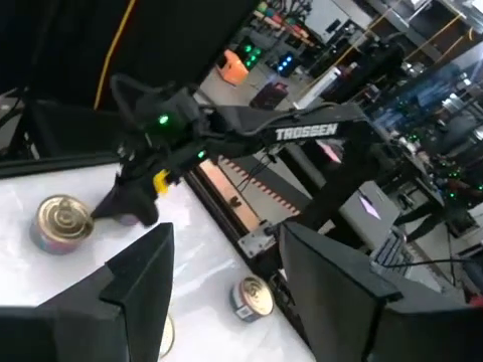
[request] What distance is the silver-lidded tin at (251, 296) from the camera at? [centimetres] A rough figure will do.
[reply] 64 centimetres
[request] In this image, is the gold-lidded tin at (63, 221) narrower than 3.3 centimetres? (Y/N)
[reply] N
